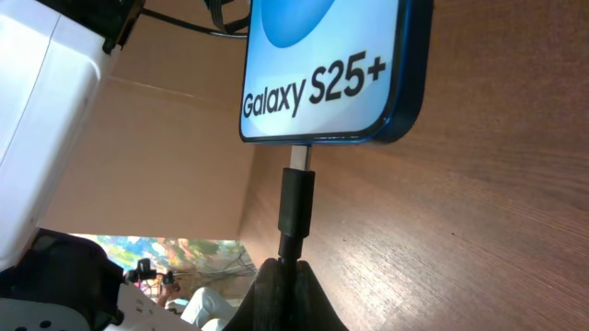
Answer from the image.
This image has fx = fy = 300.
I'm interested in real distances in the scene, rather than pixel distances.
how far apart the spot at pixel (x=374, y=62) and the spot at pixel (x=257, y=199)
Use a full sentence.
Measured in 3D, the distance from the spot at pixel (x=374, y=62) to the spot at pixel (x=257, y=199) is 77.0 cm.
the depth at the spot at pixel (x=404, y=176)? Use a full sentence.
The distance from the camera to the spot at pixel (x=404, y=176) is 37.3 cm.
Relative to the camera, is the spot at pixel (x=118, y=108) nearer than the spot at pixel (x=63, y=44)? Yes or no?
No
I need to know which of the spot at pixel (x=117, y=297) and the spot at pixel (x=374, y=62) is farther from the camera. Use a full sentence.
Of the spot at pixel (x=117, y=297) and the spot at pixel (x=374, y=62), the one farther from the camera is the spot at pixel (x=117, y=297).
What's the depth of the spot at pixel (x=257, y=199) in this frame? Use a full sentence.
Relative to the camera, the spot at pixel (x=257, y=199) sits at a depth of 81.3 cm.
